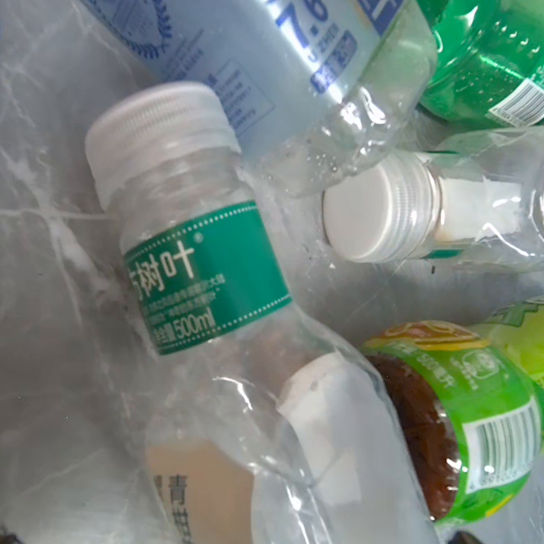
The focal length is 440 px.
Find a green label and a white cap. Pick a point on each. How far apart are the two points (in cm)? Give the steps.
Green label: at (207, 279), depth ≈ 10.7 cm
White cap: at (164, 124), depth ≈ 10.8 cm
Gap in the image plane ≈ 3.7 cm
Depth gap = 10.8 - 10.7 = 0.1 cm
Total distance = sqrt(gap in the image plane^2 + depth gap^2) = sqrt(3.7^2 + 0.1^2) = 3.7 cm
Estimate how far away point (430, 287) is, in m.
0.228
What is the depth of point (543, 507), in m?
0.291
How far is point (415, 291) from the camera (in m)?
0.221
